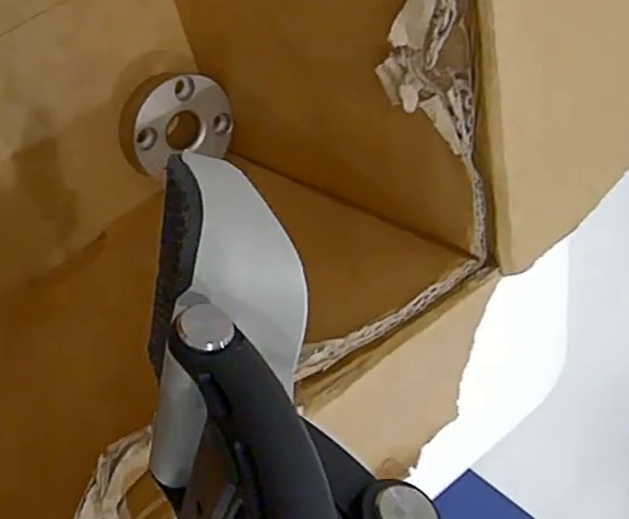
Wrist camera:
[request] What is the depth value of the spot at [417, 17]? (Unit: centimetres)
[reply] 18.3 centimetres
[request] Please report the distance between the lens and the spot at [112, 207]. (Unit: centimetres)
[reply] 29.0 centimetres
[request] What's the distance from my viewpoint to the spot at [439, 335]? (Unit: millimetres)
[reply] 240 millimetres
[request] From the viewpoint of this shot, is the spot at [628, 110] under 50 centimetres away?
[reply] yes
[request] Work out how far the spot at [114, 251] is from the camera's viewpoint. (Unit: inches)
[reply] 11.0 inches
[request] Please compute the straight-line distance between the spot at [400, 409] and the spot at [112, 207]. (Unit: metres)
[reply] 0.163 metres
